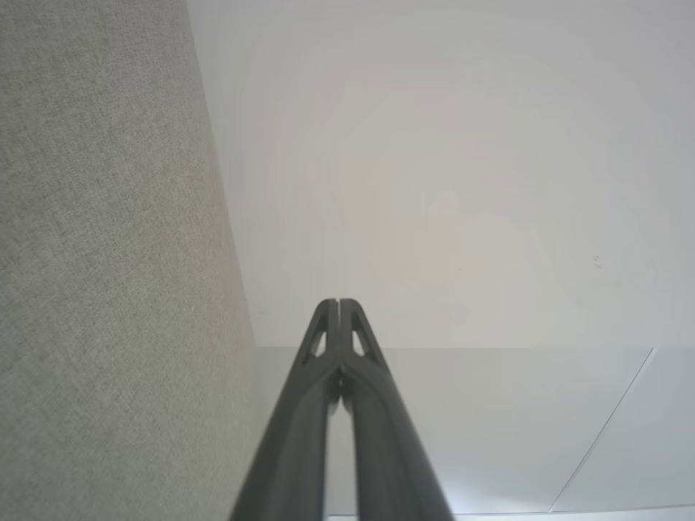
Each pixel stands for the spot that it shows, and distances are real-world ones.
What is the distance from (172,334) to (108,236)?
9.4cm

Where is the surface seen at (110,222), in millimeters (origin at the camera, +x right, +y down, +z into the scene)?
(-133, -21, 196)

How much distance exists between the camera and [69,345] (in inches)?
6.46

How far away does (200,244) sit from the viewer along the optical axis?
1.047 ft

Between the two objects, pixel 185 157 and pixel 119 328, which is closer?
pixel 119 328

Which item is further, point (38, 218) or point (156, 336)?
point (156, 336)

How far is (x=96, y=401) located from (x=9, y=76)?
15.5 cm

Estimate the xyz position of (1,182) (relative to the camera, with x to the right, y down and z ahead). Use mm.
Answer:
(-137, -31, 135)

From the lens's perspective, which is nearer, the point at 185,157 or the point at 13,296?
the point at 13,296

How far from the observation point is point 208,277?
33.5 cm

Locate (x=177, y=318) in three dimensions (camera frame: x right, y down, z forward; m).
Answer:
(-0.130, 0.044, 0.267)

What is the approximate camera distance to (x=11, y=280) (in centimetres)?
13.7

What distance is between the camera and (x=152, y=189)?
0.242m

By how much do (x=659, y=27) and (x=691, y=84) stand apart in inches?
3.37

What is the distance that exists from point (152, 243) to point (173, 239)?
1.23 inches

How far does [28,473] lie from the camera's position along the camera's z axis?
13.9cm

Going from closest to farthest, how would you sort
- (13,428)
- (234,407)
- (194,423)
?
(13,428) → (194,423) → (234,407)

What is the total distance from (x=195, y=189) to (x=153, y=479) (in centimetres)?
22.9

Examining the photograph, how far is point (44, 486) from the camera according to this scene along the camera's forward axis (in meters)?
0.145

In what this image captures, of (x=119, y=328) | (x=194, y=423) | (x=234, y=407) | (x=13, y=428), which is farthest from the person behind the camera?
(x=234, y=407)

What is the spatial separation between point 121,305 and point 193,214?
124 mm

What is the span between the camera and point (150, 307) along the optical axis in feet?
0.759

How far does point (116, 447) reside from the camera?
191 mm
